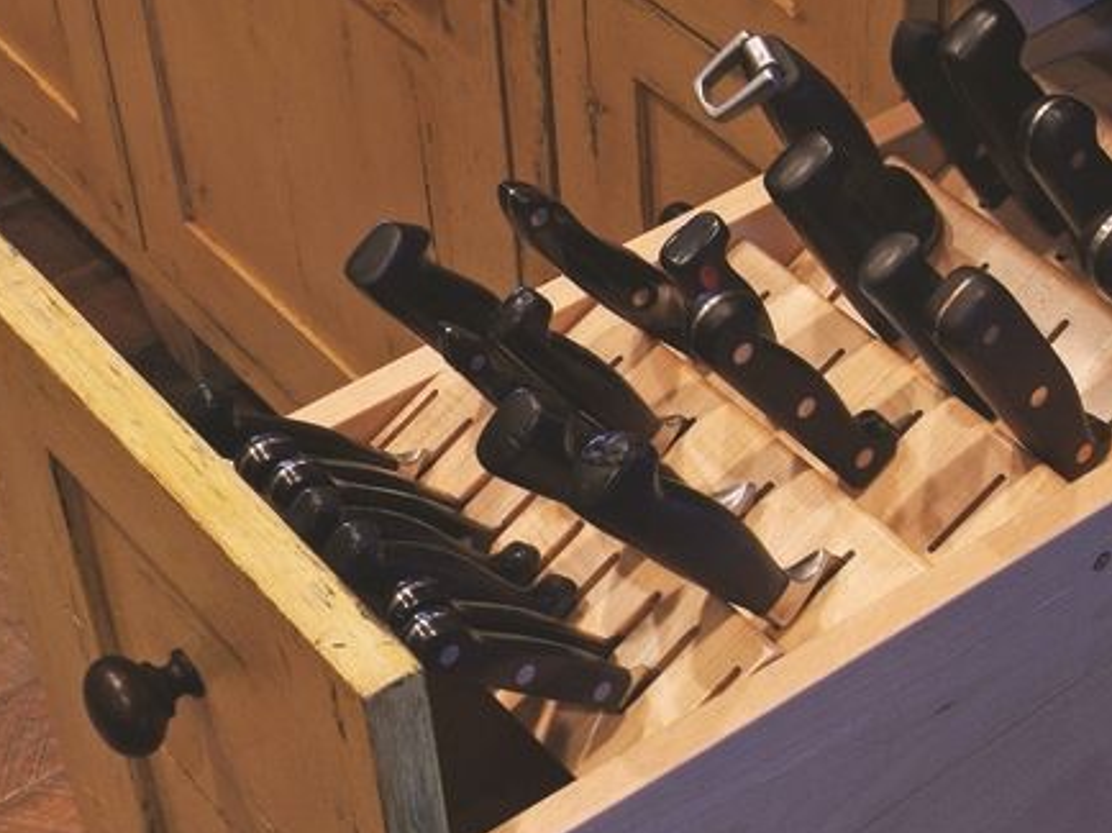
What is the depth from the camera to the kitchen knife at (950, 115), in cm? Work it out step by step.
Opposite edges: (908, 20), (990, 211)
True size parallel to the image plane ~ 7.1 cm
Size in the image = sqrt((990 - 908)**2 + (211 - 20)**2) = 208 px
Focal length ~ 2760 px
Distance = focal length * true size / size in the image = 2760 * 7.1 / 208 = 94.2 cm
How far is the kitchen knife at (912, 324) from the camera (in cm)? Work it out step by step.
Opposite edges: (884, 237), (990, 421)
True size parallel to the image plane ~ 6.4 cm
Size in the image = sqrt((990 - 884)**2 + (421 - 237)**2) = 212 px
Distance = focal length * true size / size in the image = 2760 * 6.4 / 212 = 83.3 cm
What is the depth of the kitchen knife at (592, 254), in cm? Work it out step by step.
Opposite edges: (499, 200), (687, 324)
True size parallel to the image plane ~ 7.5 cm
Size in the image = sqrt((687 - 499)**2 + (324 - 200)**2) = 225 px
Distance = focal length * true size / size in the image = 2760 * 7.5 / 225 = 92.0 cm
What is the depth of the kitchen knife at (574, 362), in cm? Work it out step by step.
Opposite edges: (505, 299), (652, 441)
True size parallel to the image plane ~ 6.6 cm
Size in the image = sqrt((652 - 505)**2 + (441 - 299)**2) = 204 px
Distance = focal length * true size / size in the image = 2760 * 6.6 / 204 = 89.3 cm
